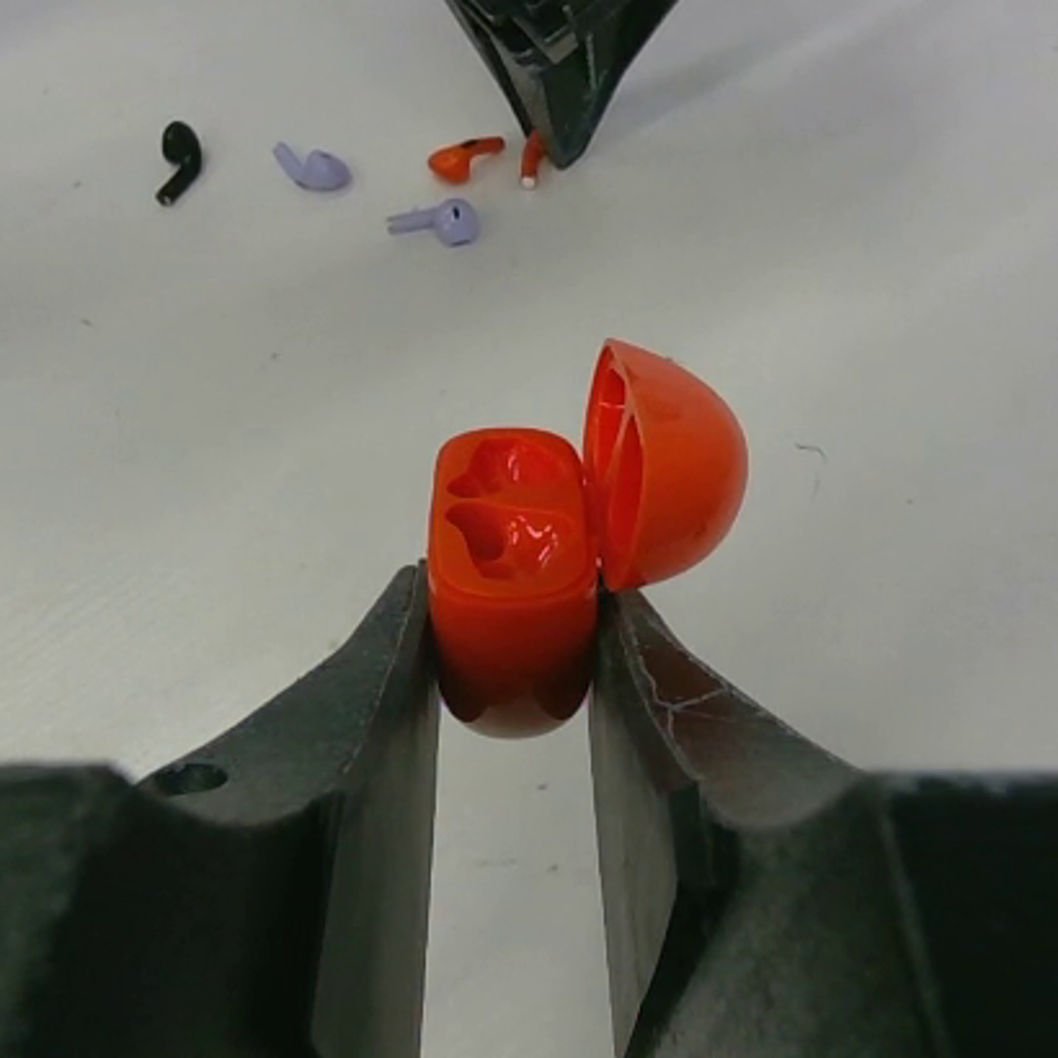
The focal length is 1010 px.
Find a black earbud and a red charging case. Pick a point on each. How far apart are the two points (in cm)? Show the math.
Black earbud: at (181, 153), depth ≈ 37.4 cm
Red charging case: at (512, 576), depth ≈ 12.2 cm
Gap across the image ≈ 18.4 cm
Depth gap = 37.4 − 12.2 = 25.2 cm
Straight-line distance = √(gap across the image² + depth gap²) = √(18.4² + 25.2²) = 31.2 cm
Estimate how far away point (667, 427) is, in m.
0.115
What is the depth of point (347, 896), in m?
0.065
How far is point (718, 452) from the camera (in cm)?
11.6
